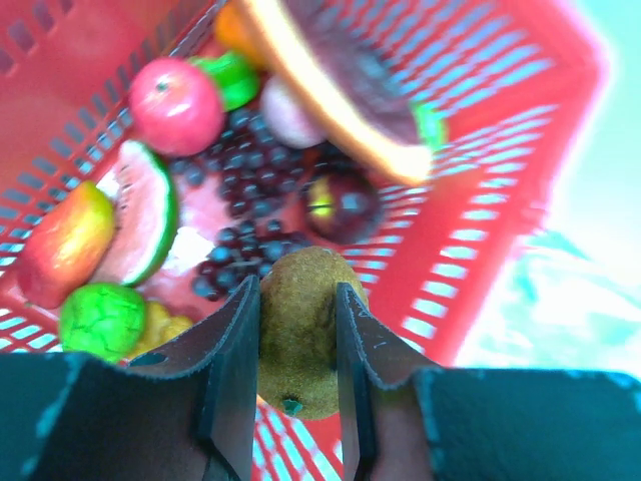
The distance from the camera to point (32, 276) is 323 mm.
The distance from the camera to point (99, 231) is 340 mm.
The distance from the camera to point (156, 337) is 362 mm.
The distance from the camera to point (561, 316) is 572 mm.
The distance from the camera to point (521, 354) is 548 mm.
